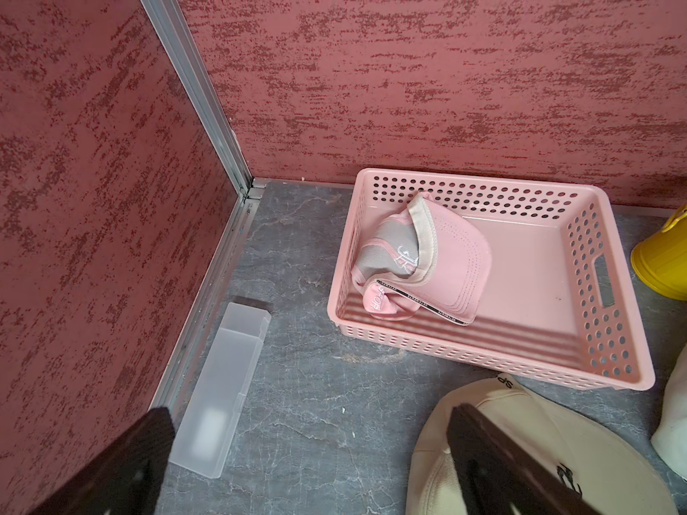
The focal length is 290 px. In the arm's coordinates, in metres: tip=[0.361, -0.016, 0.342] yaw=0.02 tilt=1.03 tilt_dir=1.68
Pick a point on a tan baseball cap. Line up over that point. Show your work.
Tan baseball cap: at (586, 456)
Where the gripper would land: (346, 441)
Gap right in the image ≈ 0.261 m
Gap up in the image ≈ -0.015 m
Image right, in the arm's axes = (cos(yaw), sin(yaw)) = (cos(0.02), sin(0.02)) = (1.000, 0.020)
Image up, in the arm's axes = (-sin(yaw), cos(yaw)) = (-0.020, 1.000)
Move = gap right · image right + gap up · image up = 0.261 · (1.000, 0.020) + (-0.015) · (-0.020, 1.000) = (0.261, -0.010) m
Goal = tip + move = (0.361, -0.016) + (0.261, -0.010) = (0.622, -0.026) m
Length of the move = √(0.261² + (-0.010)²) = 0.261 m
Lined up before moving (within 0.02 m)? 0.261 ≥ 0.02, so no
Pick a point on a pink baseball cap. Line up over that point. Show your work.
Pink baseball cap: at (443, 286)
Where the gripper would land: (346, 441)
Gap right in the image ≈ 0.155 m
Gap up in the image ≈ 0.181 m
Image right, in the arm's axes = (cos(yaw), sin(yaw)) = (cos(0.02), sin(0.02)) = (1.000, 0.020)
Image up, in the arm's axes = (-sin(yaw), cos(yaw)) = (-0.020, 1.000)
Move = gap right · image right + gap up · image up = 0.155 · (1.000, 0.020) + 0.181 · (-0.020, 1.000) = (0.151, 0.184) m
Goal = tip + move = (0.361, -0.016) + (0.151, 0.184) = (0.512, 0.168) m
Length of the move = √(0.151² + 0.184²) = 0.238 m
Lined up before moving (within 0.02 m)? 0.238 ≥ 0.02, so no
